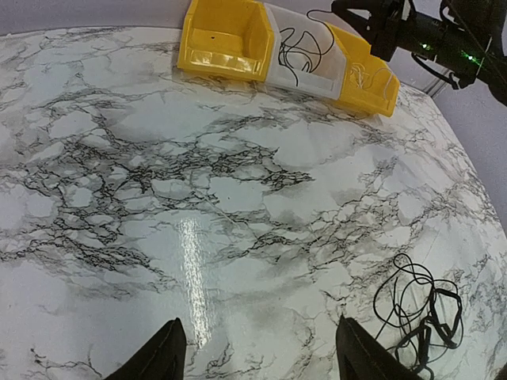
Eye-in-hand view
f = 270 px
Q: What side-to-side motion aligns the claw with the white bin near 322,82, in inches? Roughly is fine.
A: 4 inches right
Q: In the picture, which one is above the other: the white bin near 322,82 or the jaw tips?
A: the white bin near 322,82
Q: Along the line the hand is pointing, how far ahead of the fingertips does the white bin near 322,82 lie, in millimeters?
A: 341 millimeters
